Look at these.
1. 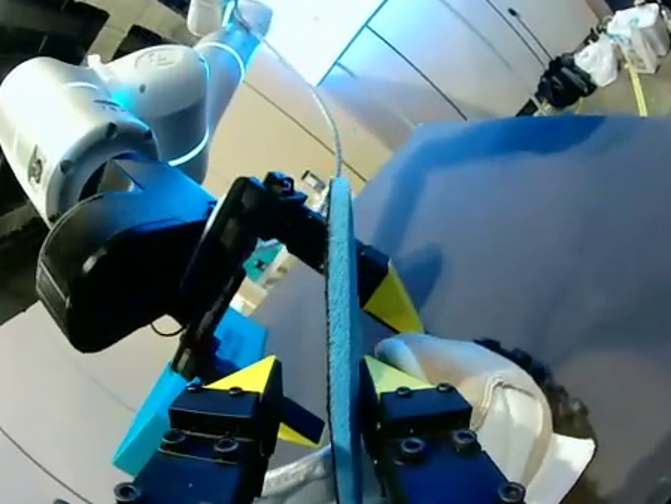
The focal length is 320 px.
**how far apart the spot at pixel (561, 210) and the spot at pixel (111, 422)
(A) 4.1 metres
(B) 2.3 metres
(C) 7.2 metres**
(B) 2.3 metres

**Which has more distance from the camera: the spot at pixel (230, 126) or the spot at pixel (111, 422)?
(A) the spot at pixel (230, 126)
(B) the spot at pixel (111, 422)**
(A) the spot at pixel (230, 126)

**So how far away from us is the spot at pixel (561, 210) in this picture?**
0.2 metres

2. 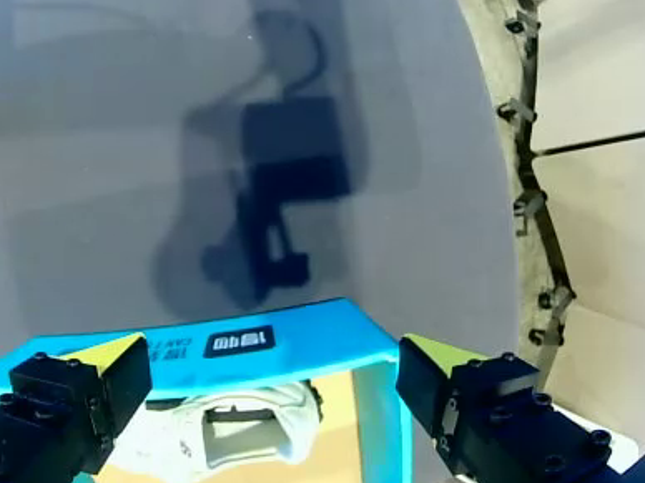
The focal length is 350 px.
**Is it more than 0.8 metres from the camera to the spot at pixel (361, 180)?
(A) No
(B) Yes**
(A) No

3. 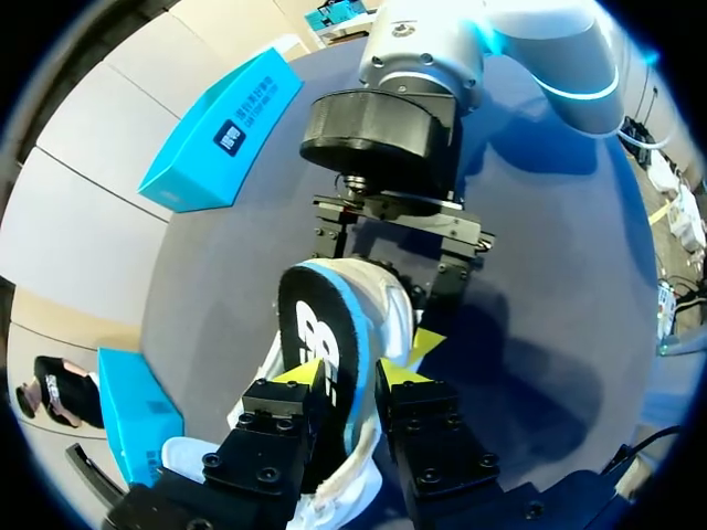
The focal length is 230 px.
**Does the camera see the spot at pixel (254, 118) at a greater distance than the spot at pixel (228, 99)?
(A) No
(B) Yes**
(B) Yes

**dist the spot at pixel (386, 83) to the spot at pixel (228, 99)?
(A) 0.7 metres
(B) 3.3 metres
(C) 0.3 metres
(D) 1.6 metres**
(C) 0.3 metres

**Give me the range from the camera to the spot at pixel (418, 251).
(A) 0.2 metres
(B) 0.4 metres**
(A) 0.2 metres

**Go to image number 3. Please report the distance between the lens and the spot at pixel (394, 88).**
0.1 metres

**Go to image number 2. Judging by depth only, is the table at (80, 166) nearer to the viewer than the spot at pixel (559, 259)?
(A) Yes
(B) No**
(A) Yes

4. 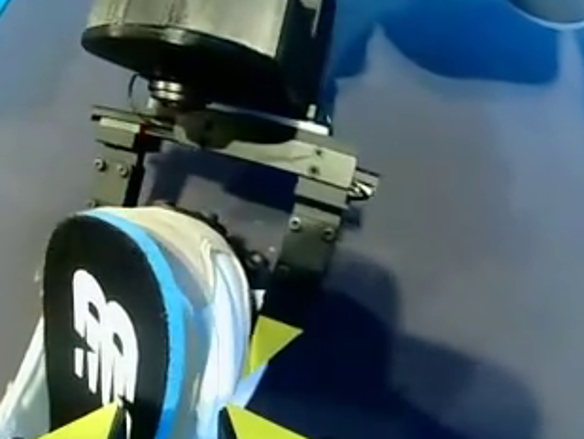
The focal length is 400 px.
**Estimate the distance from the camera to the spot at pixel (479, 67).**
0.3 metres

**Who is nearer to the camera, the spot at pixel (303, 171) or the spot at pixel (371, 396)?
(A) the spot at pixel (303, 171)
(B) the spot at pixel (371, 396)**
(A) the spot at pixel (303, 171)

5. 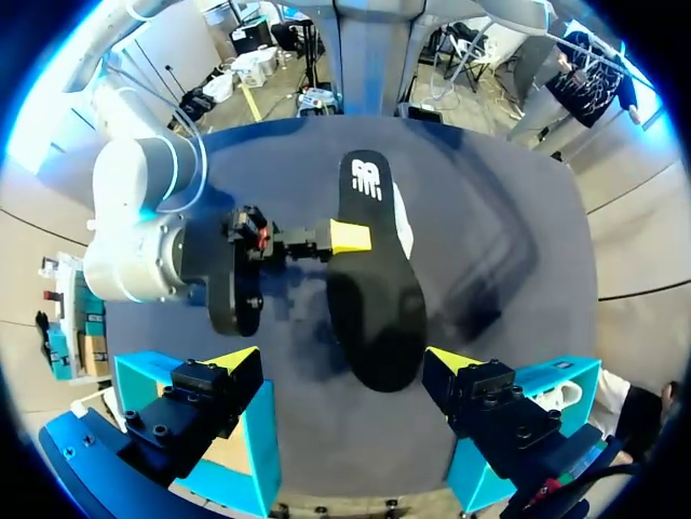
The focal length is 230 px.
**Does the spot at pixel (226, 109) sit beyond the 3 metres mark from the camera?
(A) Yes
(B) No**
(B) No

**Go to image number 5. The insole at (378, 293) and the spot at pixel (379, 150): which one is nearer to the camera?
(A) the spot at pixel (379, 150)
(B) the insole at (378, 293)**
(B) the insole at (378, 293)

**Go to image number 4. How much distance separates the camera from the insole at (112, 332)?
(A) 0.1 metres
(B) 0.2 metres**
(A) 0.1 metres

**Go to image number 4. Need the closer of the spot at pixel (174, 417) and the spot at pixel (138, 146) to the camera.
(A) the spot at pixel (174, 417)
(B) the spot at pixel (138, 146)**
(A) the spot at pixel (174, 417)

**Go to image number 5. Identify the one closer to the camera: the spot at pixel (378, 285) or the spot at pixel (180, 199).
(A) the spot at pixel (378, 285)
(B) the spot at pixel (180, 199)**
(A) the spot at pixel (378, 285)

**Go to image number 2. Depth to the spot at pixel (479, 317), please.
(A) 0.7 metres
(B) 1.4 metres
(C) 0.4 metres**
(C) 0.4 metres

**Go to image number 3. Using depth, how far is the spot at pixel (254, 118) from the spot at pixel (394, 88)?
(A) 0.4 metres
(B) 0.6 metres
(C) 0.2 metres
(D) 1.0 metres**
(A) 0.4 metres

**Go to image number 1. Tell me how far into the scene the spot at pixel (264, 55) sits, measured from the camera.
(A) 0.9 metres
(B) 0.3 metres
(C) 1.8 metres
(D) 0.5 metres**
(C) 1.8 metres

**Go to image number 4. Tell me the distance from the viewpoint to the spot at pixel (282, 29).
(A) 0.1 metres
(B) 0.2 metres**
(A) 0.1 metres

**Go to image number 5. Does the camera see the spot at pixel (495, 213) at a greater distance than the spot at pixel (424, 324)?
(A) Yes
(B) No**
(A) Yes

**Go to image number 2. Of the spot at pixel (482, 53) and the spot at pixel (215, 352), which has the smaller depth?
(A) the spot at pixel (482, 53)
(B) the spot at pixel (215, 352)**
(B) the spot at pixel (215, 352)

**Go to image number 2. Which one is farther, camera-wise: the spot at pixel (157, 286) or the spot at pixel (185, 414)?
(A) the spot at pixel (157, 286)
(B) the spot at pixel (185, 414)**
(A) the spot at pixel (157, 286)

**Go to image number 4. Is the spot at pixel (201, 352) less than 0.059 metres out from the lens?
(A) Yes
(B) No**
(B) No

